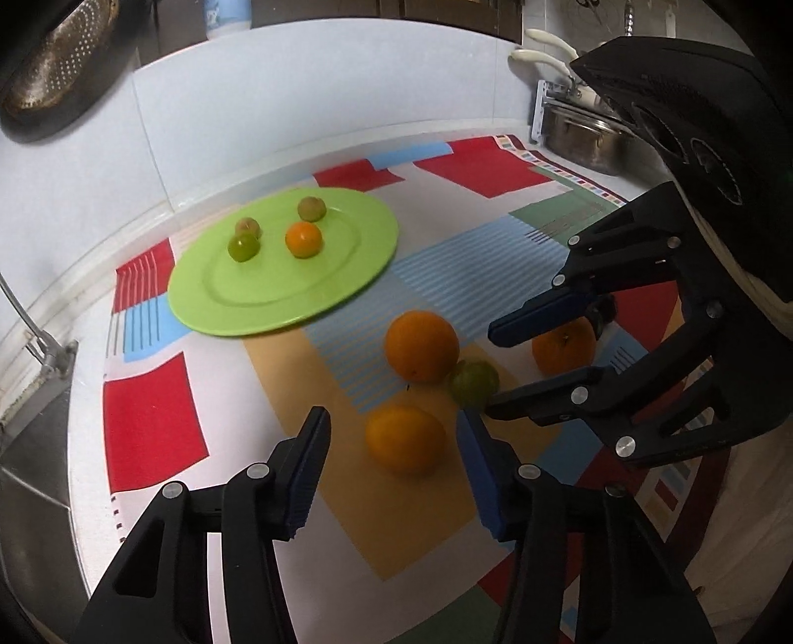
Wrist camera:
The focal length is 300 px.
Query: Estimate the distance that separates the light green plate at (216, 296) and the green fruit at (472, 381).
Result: 20.6 cm.
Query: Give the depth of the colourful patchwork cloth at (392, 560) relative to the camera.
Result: 11.2 cm.
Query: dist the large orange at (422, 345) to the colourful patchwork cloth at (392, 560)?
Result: 10.6 cm.
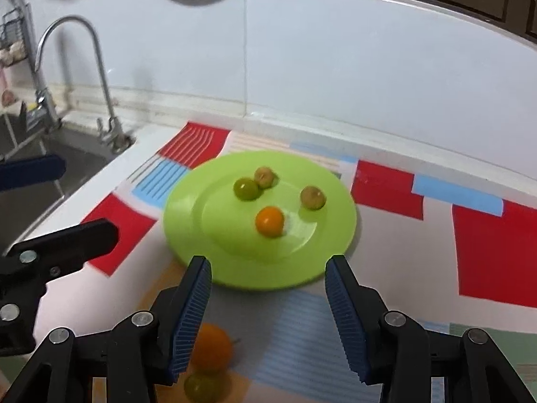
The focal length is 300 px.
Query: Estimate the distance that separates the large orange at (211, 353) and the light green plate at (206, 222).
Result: 16.5 cm.
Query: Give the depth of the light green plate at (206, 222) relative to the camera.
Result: 32.8 cm.
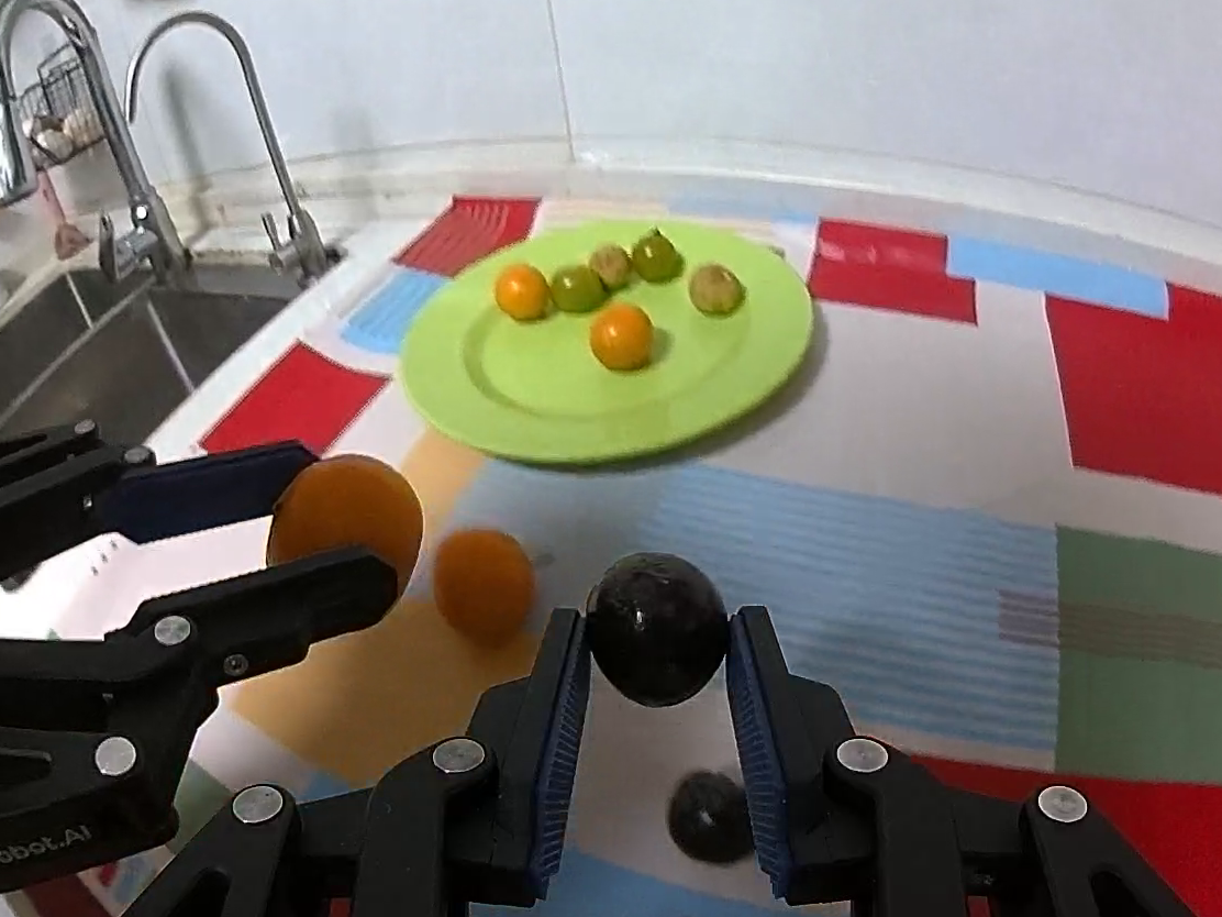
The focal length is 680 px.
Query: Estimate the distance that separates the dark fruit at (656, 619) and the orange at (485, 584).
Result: 12.3 cm.
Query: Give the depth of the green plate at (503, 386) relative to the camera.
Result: 33.5 cm.
